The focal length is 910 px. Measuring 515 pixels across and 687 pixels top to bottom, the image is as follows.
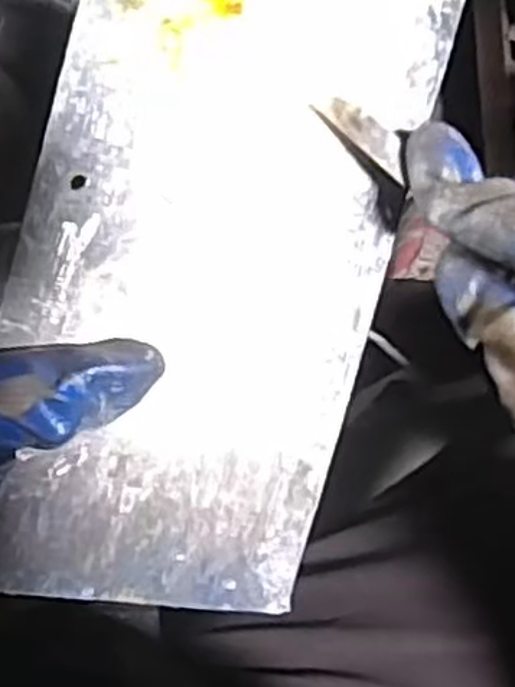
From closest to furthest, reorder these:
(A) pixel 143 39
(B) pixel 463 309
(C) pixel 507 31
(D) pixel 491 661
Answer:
(A) pixel 143 39 < (B) pixel 463 309 < (D) pixel 491 661 < (C) pixel 507 31

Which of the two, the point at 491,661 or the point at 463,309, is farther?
the point at 491,661

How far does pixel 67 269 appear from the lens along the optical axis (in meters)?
0.25

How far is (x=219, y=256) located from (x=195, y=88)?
0.05 meters

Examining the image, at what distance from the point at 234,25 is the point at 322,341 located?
0.10 metres

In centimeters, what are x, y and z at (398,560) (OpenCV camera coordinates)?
(6.3, 9.7, 41.7)

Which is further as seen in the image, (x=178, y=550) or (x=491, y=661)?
(x=491, y=661)

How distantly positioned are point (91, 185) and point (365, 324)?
10.3cm

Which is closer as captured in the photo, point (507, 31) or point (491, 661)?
point (491, 661)

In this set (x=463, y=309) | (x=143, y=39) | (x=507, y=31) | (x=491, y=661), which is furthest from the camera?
(x=507, y=31)

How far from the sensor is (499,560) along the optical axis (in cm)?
39.4

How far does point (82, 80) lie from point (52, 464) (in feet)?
0.35

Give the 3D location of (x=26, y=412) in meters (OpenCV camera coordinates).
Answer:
(-0.059, 0.017, 0.228)

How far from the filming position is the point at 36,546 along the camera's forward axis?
264 millimetres

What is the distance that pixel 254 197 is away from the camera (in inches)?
10.93

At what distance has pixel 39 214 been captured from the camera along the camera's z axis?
0.800 ft

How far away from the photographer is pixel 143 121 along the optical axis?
0.825ft

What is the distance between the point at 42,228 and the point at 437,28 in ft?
0.46

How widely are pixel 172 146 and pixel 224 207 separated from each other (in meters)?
0.03

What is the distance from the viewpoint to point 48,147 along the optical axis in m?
0.24

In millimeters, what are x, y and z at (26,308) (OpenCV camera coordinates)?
(-64, -10, 247)

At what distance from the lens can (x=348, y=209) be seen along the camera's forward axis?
0.29 m

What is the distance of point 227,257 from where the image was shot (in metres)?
0.28
